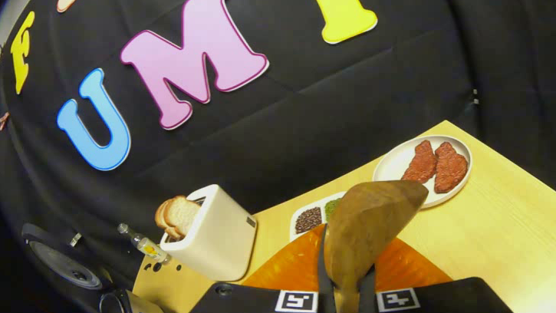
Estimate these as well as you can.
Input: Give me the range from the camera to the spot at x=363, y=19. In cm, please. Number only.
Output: 54.3
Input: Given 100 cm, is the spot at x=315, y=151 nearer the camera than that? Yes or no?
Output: Yes.
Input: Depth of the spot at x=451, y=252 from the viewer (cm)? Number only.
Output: 27.2
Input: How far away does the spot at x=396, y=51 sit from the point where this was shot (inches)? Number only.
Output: 22.9
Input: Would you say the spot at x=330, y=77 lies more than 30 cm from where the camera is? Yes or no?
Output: Yes.
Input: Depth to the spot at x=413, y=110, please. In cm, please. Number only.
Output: 66.7
